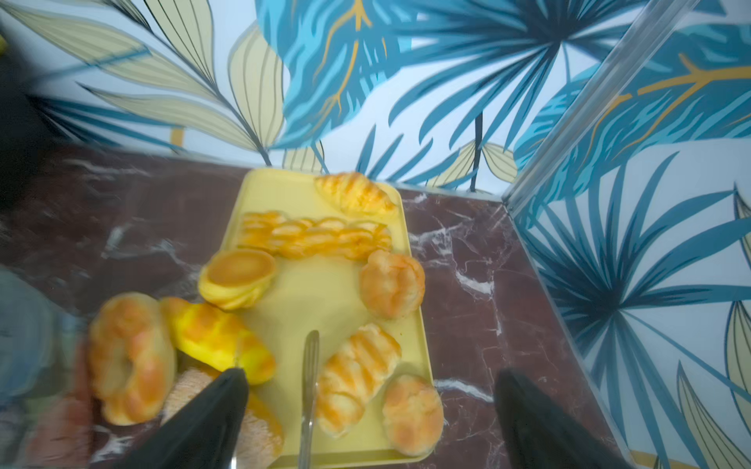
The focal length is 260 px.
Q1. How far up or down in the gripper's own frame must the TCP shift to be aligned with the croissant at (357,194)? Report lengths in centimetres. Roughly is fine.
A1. down by 5 centimetres

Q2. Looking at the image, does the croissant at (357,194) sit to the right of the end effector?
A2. nope

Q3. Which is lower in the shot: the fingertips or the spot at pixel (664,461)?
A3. the spot at pixel (664,461)

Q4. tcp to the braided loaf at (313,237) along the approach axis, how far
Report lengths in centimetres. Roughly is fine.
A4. 27 centimetres

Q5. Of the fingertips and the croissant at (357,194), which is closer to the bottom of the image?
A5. the fingertips

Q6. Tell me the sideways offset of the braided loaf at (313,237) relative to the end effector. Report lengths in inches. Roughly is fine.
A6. left by 3 inches

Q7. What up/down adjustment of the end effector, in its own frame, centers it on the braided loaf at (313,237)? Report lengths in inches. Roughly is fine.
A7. down by 3 inches

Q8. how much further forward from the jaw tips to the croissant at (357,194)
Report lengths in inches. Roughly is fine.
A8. 13 inches

